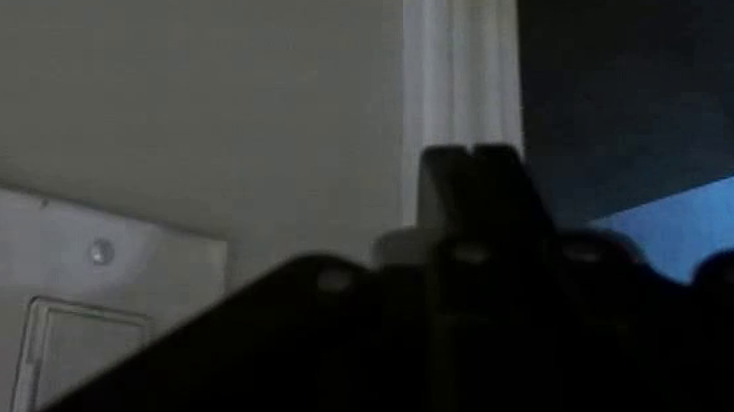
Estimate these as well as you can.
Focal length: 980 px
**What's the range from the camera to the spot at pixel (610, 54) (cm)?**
Approx. 226.3 cm

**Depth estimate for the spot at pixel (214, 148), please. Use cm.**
Approx. 30.5 cm

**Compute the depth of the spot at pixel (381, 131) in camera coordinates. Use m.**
Approx. 0.353 m

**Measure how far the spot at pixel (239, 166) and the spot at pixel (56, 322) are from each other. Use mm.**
Approx. 79 mm

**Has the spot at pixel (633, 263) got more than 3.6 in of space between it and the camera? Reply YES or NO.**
YES

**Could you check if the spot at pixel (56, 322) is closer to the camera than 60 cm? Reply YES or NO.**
YES

